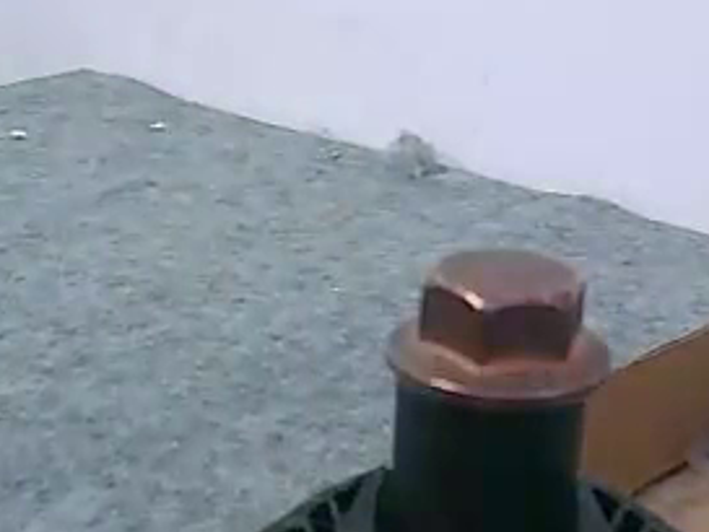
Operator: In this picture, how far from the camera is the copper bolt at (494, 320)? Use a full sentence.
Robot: The camera's distance to the copper bolt at (494, 320) comes out to 10.9 centimeters.
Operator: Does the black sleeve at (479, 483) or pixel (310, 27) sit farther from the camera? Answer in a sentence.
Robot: Seen from the camera, of the black sleeve at (479, 483) and pixel (310, 27) the further one is pixel (310, 27).
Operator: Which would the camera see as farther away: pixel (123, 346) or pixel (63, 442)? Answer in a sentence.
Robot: Between pixel (123, 346) and pixel (63, 442), the more distant from the lens is pixel (123, 346).
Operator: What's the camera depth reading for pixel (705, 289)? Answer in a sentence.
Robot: From the look of it, pixel (705, 289) is 46.7 centimeters from the camera.
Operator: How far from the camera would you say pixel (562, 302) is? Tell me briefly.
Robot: The range from the camera to pixel (562, 302) is 11.0 centimeters.
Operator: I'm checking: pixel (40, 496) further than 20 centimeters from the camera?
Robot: yes
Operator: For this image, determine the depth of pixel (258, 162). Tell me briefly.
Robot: In camera coordinates, pixel (258, 162) has a depth of 61.2 centimeters.
